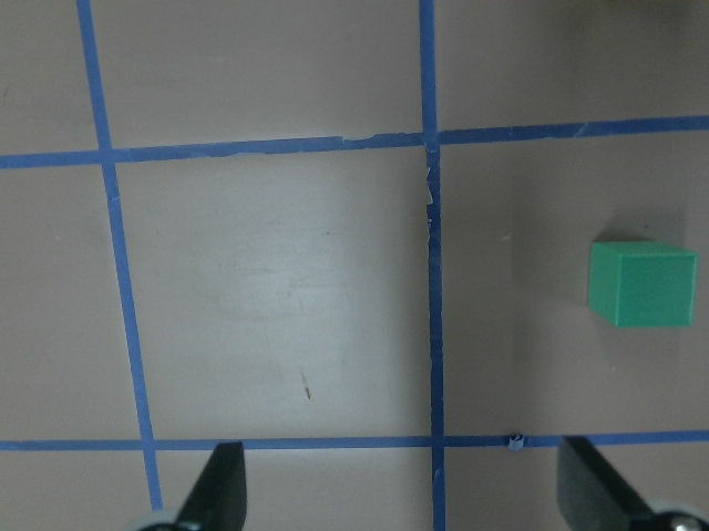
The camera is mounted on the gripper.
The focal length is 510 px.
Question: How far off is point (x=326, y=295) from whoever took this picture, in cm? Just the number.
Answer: 39.5

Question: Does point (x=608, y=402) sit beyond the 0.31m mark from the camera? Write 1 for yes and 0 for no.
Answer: 1

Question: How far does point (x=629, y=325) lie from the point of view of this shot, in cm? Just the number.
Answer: 33.3

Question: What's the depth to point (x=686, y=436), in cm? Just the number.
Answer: 40.0

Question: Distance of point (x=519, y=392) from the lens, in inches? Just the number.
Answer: 15.8

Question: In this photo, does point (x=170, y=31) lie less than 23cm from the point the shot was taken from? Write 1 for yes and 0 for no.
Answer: 0

